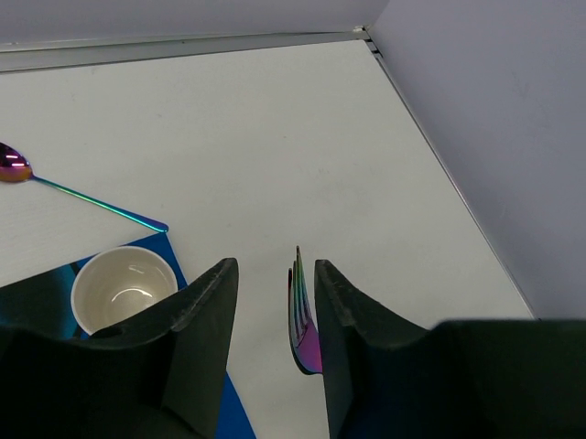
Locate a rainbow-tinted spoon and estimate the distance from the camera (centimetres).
<81, 198>, 40.1 cm

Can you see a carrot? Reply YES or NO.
NO

